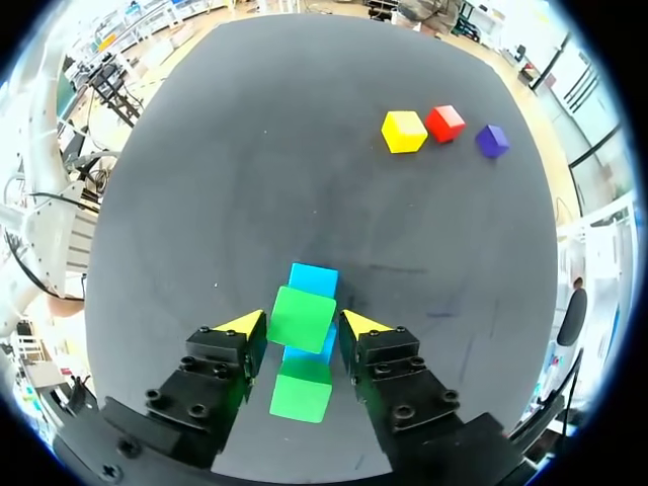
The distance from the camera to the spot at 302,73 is 0.210 metres.
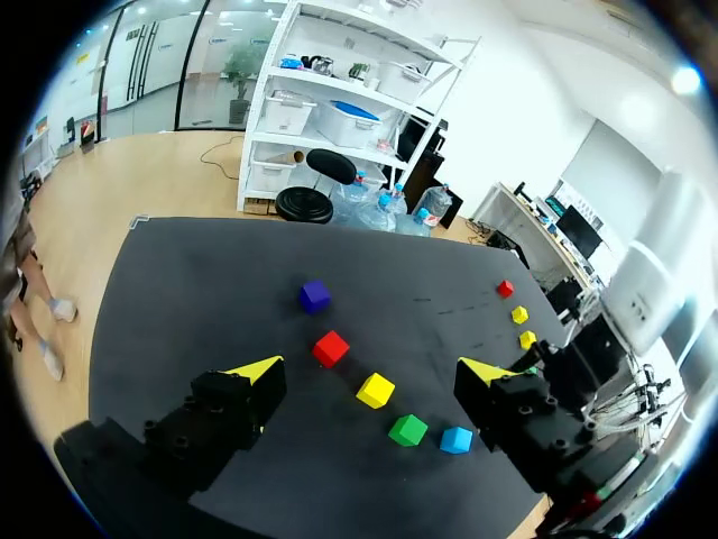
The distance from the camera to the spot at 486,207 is 2.701 metres.
